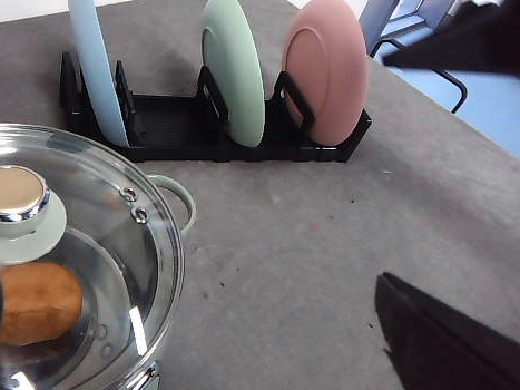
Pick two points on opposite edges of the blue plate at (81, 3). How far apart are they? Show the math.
Real size ~ 2.9 cm
Edge pixels: (80, 65), (107, 59)
Apparent size = sqrt((107 - 80)**2 + (65 - 59)**2) = 28 px
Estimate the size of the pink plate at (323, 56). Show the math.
Real size ~ 17.3 cm
Edge pixels: (305, 5), (353, 128)
Apparent size = sqrt((353 - 305)**2 + (128 - 5)**2) = 132 px
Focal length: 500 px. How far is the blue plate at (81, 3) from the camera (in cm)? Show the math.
Depth = focal length * real size / apparent size = 500 * 2.9 / 28 = 51.8 cm
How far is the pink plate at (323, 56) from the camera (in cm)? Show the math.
Depth = focal length * real size / apparent size = 500 * 17.3 / 132 = 65.5 cm
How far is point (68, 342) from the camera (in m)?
0.419
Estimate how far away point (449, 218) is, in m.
0.716
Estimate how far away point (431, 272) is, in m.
0.630
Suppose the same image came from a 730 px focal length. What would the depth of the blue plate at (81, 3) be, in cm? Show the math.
Depth = focal length * real size / apparent size = 730 * 2.9 / 28 = 75.6 cm
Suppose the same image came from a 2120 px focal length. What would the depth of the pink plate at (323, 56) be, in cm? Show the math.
Depth = focal length * real size / apparent size = 2120 * 17.3 / 132 = 277.8 cm
